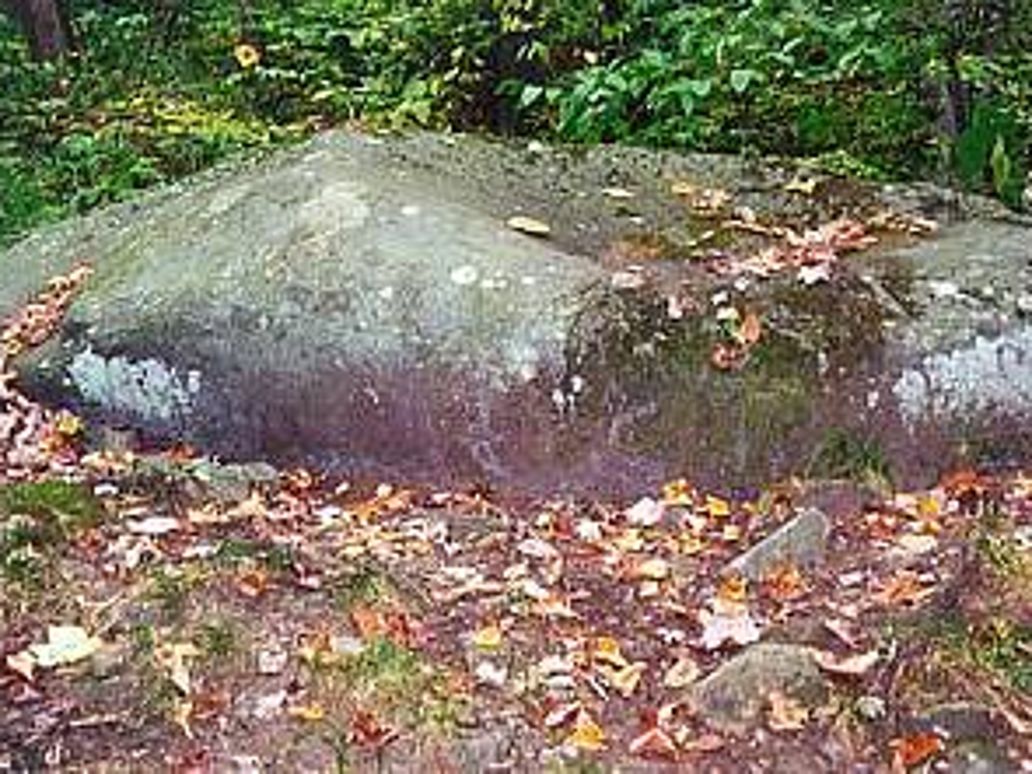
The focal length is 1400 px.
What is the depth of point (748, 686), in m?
3.539
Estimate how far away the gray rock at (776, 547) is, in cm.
418.4
